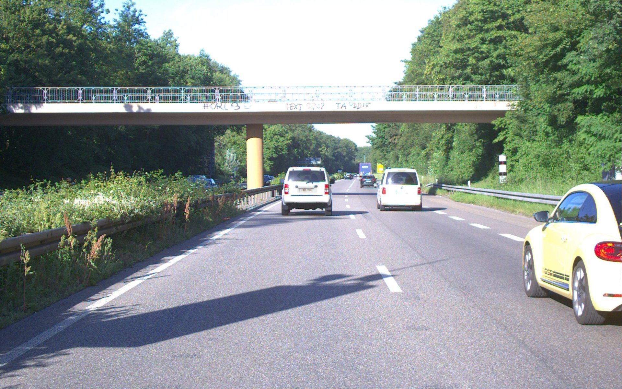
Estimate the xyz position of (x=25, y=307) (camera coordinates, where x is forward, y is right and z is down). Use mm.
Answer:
(12002, -3065, 1252)

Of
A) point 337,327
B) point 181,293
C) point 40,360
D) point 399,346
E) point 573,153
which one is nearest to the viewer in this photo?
point 40,360

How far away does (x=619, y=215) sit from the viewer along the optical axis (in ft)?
34.8

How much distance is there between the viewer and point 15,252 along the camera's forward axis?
12.9m

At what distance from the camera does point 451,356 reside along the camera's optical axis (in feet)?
30.3

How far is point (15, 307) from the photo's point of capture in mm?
11741

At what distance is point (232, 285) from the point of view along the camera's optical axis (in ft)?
48.8

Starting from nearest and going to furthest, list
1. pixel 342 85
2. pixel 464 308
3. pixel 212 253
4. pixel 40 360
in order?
pixel 40 360, pixel 464 308, pixel 212 253, pixel 342 85

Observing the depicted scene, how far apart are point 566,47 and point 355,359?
126 feet

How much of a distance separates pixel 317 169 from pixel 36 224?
78.6 feet

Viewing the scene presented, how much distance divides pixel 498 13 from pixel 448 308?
65954 millimetres

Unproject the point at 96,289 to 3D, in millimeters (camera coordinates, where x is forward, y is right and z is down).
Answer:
(14435, -2758, 1278)

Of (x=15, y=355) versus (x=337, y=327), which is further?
(x=337, y=327)

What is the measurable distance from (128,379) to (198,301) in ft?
16.3

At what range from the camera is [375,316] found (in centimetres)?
1180

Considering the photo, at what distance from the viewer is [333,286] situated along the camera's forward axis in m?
14.9

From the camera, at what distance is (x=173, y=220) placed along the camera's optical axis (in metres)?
23.2

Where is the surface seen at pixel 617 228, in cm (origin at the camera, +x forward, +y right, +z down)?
(1087, 302, 36)

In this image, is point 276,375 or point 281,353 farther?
point 281,353

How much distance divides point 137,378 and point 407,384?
199 cm

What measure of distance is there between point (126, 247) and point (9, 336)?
9178 mm

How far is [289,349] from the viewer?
9511 mm

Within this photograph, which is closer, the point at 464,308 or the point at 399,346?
the point at 399,346
